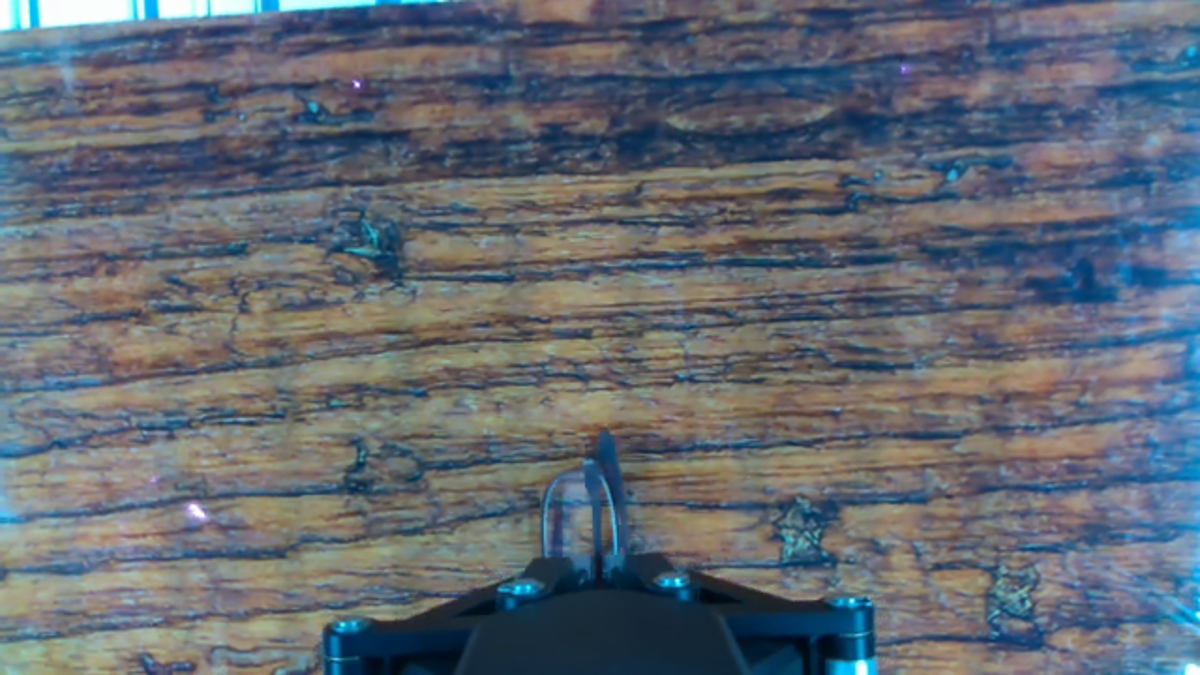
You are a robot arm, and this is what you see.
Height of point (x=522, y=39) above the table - 0.0 centimetres
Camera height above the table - 28.4 centimetres
